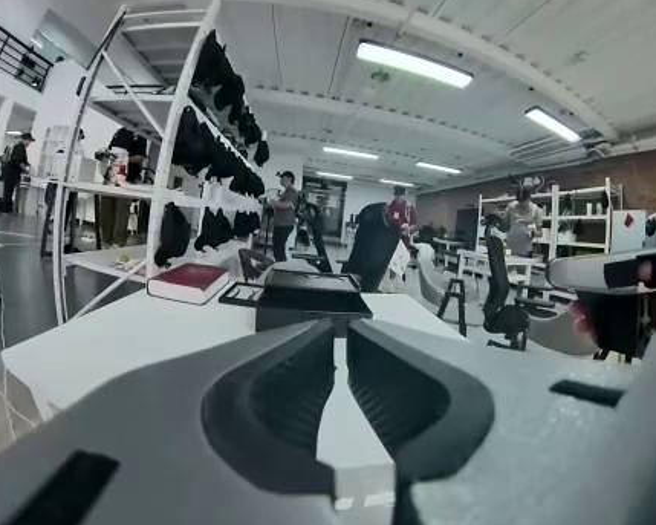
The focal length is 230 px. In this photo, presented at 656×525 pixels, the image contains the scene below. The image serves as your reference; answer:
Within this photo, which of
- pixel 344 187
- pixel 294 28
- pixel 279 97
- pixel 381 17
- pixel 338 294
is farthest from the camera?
pixel 344 187

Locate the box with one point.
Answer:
(312, 291)

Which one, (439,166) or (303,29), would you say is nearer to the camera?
(303,29)

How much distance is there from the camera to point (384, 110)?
9.770 ft

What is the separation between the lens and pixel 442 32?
45.93 inches

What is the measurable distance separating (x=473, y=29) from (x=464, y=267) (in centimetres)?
276.7

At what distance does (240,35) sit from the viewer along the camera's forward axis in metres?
1.595

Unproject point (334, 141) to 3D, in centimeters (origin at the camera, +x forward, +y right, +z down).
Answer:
(406.6, 10.8, -234.6)

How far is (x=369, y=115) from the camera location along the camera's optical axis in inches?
117.11

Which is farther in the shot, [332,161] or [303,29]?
[332,161]

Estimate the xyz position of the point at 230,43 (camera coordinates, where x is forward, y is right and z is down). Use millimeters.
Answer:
(1707, -1142, -2331)

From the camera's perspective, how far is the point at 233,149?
141.5 centimetres

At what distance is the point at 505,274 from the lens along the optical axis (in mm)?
1545

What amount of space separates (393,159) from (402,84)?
2.055 m

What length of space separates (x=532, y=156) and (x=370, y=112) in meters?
3.356

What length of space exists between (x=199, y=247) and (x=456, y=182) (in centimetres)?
531.0

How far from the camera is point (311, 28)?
1.486 metres

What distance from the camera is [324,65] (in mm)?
2075
